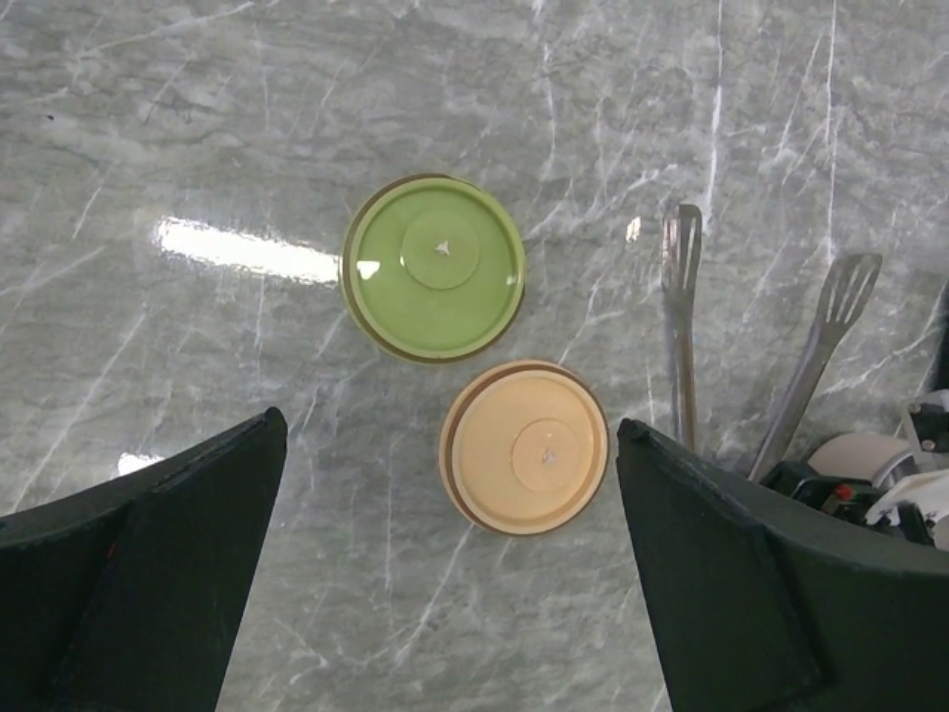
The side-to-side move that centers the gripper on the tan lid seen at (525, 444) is 3.8 centimetres right.
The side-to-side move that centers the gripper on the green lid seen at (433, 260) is 1.9 centimetres left.
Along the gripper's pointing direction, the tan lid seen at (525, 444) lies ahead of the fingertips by 11.2 centimetres.
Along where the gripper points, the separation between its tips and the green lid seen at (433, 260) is 18.1 centimetres.
